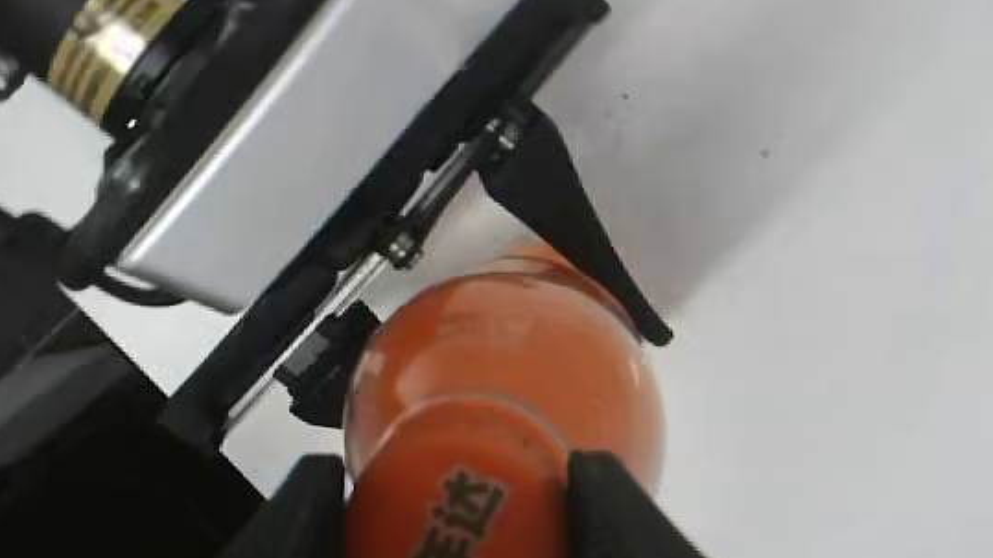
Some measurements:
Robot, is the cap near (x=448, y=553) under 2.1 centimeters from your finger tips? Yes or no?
Yes
